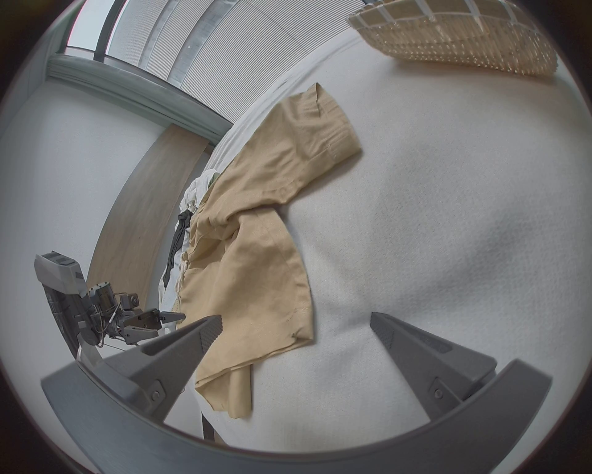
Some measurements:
how much further is the spot at [208, 218] than the spot at [250, 202] from the cam
Options: 2.7 centimetres | 5.4 centimetres | 3.8 centimetres
Answer: 5.4 centimetres
how much further is the spot at [211, 145] than the spot at [370, 98] from the cam
Options: 165.3 centimetres | 247.9 centimetres | 110.2 centimetres | 73.5 centimetres
Answer: 110.2 centimetres
how much further is the spot at [194, 147] than the spot at [234, 265] from the cam
Options: 345.7 centimetres | 93.8 centimetres | 180.1 centimetres
Answer: 93.8 centimetres
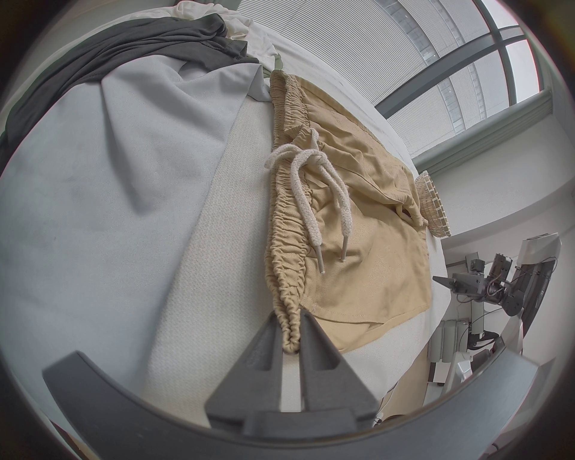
how much further is the spot at [399, 297] than the spot at [200, 253] from the cam
Options: 7.4 centimetres | 10.7 centimetres
Answer: 10.7 centimetres
how much further is the spot at [325, 101] than the spot at [203, 175] from the cam
Options: 7.6 centimetres | 26.8 centimetres | 4.0 centimetres | 14.2 centimetres
Answer: 14.2 centimetres
